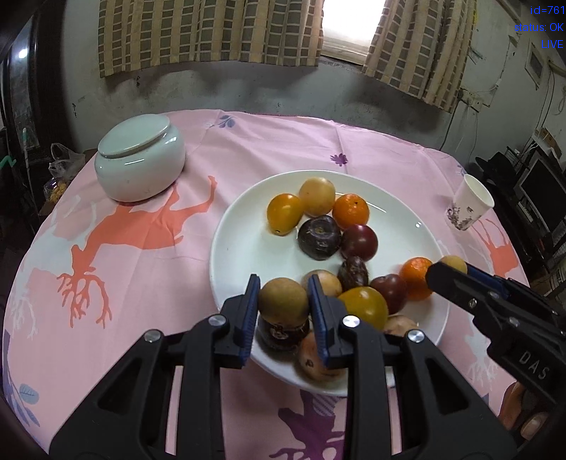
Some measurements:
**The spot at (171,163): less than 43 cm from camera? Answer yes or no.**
yes

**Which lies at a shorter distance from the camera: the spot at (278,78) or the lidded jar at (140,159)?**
Between the spot at (278,78) and the lidded jar at (140,159), the one closer to the camera is the lidded jar at (140,159).

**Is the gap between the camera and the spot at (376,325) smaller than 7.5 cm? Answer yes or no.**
no

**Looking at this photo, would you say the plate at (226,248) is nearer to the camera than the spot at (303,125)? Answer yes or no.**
yes

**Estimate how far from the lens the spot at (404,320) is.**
The distance from the camera to the spot at (404,320) is 14.9 cm.

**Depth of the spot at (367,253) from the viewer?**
The estimated depth of the spot at (367,253) from the camera is 20.4 cm.

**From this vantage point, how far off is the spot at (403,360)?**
The camera's distance to the spot at (403,360) comes out to 5.9 cm.

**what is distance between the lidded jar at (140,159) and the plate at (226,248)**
Measured point to point, the lidded jar at (140,159) and the plate at (226,248) are 15.2 cm apart.

